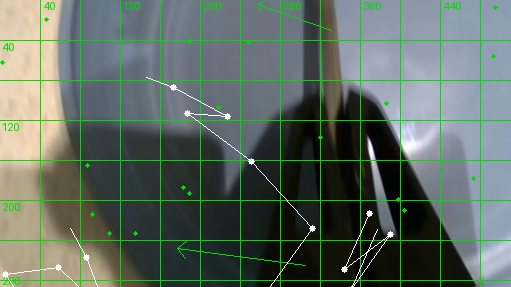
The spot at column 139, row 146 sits 13 cm from the camera.
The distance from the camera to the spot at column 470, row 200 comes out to 13 cm.
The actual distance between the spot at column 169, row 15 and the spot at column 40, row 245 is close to 8 cm.
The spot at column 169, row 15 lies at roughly 13 cm from the camera.
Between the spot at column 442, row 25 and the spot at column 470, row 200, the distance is 6 cm.
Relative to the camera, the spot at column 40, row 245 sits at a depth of 13 cm.
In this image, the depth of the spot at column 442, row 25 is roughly 13 cm.
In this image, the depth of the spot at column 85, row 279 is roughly 13 cm.
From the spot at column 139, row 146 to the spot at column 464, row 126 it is 10 cm.
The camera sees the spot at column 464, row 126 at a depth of 13 cm.
